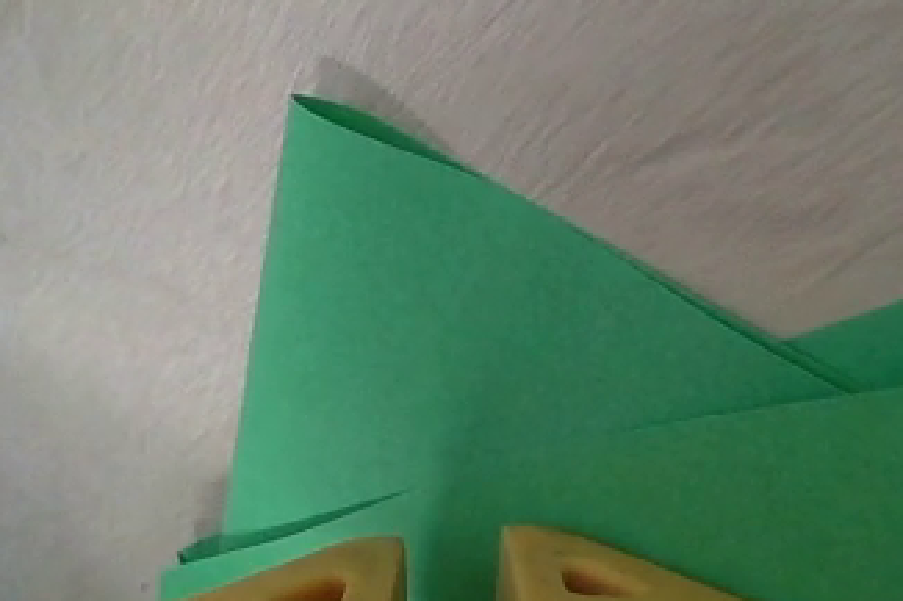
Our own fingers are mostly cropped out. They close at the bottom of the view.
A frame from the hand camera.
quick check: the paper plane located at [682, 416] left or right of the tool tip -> Right.
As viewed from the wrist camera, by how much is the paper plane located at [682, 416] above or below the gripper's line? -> Up: 24 millimetres.
